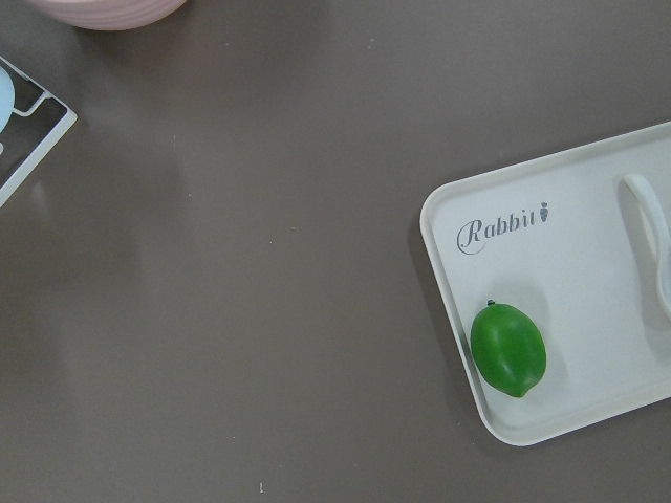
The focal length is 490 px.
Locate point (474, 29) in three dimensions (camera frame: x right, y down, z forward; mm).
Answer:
(127, -206, 446)

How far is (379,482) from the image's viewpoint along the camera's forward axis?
391 mm

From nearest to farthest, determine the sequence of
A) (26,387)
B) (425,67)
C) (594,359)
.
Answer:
1. (26,387)
2. (594,359)
3. (425,67)

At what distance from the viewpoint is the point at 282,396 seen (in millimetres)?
396

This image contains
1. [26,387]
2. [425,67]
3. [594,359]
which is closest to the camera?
[26,387]

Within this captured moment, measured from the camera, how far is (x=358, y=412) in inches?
15.63

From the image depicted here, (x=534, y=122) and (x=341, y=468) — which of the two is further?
(x=534, y=122)

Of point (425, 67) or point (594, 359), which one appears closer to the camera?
point (594, 359)

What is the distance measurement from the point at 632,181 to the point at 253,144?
333mm

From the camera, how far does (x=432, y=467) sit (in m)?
0.394

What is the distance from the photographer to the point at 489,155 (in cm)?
43.1

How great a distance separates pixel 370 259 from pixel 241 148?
5.77 inches

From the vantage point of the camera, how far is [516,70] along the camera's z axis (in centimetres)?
44.3

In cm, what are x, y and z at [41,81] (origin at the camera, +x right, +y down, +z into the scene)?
(-25.4, -14.9, 41.8)

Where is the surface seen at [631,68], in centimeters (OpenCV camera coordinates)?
(27.4, -17.2, 45.0)

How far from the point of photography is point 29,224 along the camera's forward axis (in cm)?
40.2

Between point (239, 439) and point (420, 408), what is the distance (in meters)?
0.149

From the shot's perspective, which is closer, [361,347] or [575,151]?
[361,347]

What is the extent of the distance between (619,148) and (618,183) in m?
0.033

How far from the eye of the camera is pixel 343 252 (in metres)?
0.413

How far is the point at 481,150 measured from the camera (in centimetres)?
43.2

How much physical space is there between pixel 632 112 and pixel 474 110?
0.485 ft

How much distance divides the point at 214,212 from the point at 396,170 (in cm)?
16.1
